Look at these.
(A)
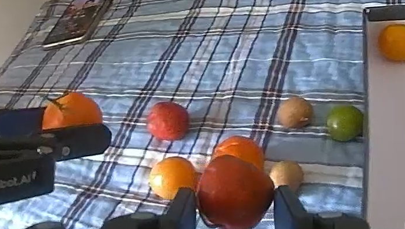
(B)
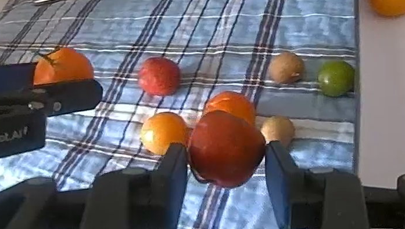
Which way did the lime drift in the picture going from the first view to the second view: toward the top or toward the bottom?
Toward the top.

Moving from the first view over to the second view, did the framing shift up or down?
Down.

